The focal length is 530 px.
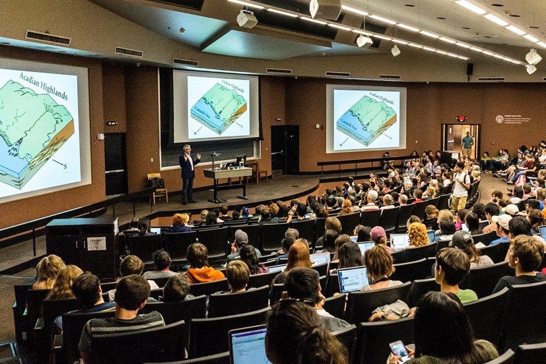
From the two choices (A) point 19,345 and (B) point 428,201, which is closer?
(A) point 19,345

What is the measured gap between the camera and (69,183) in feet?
41.0

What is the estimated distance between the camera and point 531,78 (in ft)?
71.5

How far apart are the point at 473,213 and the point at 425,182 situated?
277 inches

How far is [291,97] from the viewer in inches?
811

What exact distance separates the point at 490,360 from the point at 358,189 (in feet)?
42.4

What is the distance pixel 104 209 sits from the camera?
13.7 metres

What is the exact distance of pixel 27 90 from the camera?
1104 cm

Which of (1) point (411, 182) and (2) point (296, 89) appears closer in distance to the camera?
(1) point (411, 182)

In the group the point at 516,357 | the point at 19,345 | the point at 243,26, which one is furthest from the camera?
the point at 243,26

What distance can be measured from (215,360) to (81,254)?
5677 millimetres

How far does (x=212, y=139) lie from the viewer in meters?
16.8

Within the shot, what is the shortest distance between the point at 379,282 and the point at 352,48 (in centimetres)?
1520

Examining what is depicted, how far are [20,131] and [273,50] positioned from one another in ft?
24.8

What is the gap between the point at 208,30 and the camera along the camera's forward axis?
13.7 metres

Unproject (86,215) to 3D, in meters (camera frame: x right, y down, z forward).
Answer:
(-4.19, 0.73, 13.10)

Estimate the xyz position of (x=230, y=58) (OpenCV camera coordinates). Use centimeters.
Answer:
(-125, -376, 1638)

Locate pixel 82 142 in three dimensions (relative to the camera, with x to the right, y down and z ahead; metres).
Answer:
(-4.19, -0.92, 12.76)

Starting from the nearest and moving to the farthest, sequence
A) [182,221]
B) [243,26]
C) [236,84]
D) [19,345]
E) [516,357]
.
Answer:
[516,357] → [19,345] → [182,221] → [243,26] → [236,84]

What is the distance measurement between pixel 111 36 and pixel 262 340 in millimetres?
10634

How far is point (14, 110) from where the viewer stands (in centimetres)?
1077

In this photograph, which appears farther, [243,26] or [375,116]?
[375,116]

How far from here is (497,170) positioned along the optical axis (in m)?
20.6
